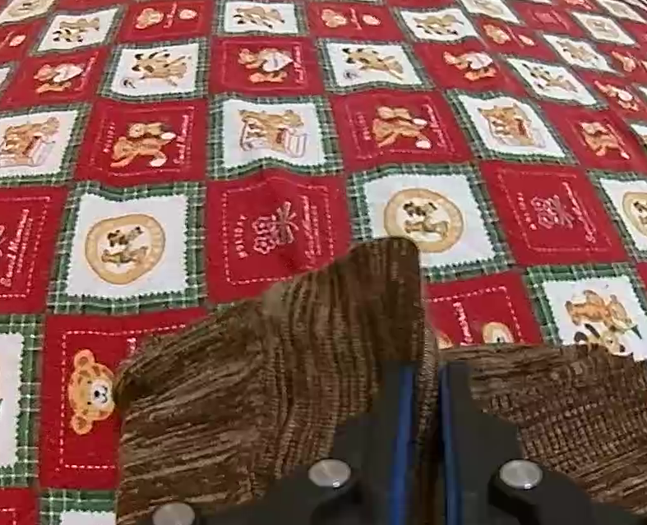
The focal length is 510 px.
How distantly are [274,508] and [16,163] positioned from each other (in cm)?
33.5

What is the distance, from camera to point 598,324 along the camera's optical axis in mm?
270

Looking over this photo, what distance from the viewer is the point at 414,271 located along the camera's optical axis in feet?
0.460

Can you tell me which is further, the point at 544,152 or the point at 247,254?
the point at 544,152

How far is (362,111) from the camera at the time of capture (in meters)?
0.378

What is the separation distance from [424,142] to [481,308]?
14.3 cm

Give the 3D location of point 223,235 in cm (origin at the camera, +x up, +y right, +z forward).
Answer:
(1.6, -6.1, 29.9)

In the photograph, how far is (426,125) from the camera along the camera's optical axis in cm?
37.0

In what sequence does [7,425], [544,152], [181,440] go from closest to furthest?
[181,440] → [7,425] → [544,152]

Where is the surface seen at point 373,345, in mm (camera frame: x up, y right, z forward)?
(-26, 15, 153)

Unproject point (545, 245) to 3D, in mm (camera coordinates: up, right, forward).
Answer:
(11, 143, 303)

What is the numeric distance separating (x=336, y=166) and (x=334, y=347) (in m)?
0.196

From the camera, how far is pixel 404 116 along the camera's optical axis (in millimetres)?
376

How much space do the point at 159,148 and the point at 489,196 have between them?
0.233m

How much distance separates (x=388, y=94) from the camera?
39.5cm

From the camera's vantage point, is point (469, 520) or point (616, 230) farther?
point (616, 230)

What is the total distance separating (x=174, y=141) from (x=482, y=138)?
0.230 metres

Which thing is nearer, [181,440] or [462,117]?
[181,440]

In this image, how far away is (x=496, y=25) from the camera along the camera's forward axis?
0.523 m

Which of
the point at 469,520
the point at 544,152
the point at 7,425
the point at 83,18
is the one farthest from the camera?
the point at 83,18

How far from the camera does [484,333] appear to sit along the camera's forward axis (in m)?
0.265

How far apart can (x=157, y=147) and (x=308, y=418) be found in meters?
0.243

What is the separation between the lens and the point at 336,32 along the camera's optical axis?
46.3 centimetres
